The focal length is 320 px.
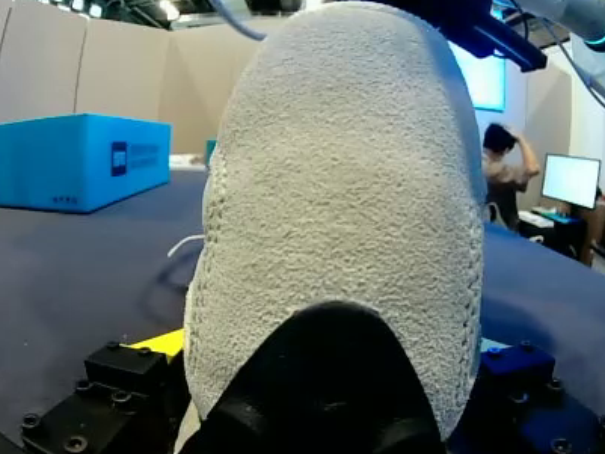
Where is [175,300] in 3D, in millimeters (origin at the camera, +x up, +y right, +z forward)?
(-49, -84, 195)

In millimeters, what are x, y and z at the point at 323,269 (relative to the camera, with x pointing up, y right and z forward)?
(-10, 5, 72)

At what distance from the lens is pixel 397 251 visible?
0.072 meters

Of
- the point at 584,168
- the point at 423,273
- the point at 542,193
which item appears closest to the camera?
the point at 423,273

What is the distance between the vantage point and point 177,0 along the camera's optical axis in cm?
442.0

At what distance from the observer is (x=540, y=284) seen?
9.28 inches

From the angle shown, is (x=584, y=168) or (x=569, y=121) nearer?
(x=584, y=168)

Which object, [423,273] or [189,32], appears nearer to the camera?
[423,273]

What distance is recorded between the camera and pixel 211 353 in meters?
0.077

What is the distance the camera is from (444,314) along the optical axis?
71mm

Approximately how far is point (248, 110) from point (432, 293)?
2.66 inches

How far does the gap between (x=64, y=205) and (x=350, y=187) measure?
0.469 metres

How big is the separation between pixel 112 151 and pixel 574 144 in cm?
337.4

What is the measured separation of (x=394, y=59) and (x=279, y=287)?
67 millimetres

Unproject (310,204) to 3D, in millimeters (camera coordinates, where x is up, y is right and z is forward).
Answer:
(5, 2, 75)

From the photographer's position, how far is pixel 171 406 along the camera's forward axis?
81 mm

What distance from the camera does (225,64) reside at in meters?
2.335

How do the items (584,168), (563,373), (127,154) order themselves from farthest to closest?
(584,168) → (127,154) → (563,373)

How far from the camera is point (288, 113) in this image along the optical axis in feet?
0.260

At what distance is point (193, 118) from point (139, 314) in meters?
2.588

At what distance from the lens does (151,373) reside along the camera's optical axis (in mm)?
76

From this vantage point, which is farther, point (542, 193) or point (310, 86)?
point (542, 193)

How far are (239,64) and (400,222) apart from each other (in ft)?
8.806
